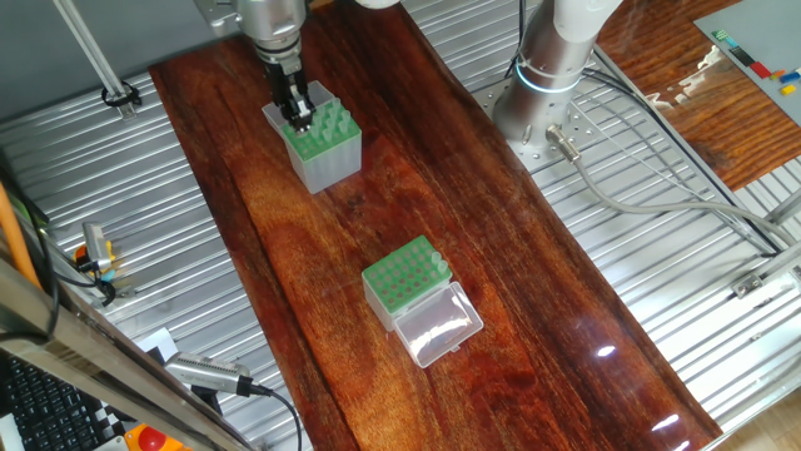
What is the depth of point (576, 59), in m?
1.012
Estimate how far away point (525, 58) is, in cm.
105.7
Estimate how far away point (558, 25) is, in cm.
94.3
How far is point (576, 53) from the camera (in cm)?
99.7
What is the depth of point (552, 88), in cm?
107.1
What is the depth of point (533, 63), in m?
1.041
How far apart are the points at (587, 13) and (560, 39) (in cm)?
6.8
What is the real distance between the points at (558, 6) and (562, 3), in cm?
1.3
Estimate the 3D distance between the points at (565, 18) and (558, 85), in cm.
16.7
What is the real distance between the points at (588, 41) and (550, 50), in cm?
6.5
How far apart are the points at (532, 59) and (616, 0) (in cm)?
17.6
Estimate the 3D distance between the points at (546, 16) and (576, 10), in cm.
6.6
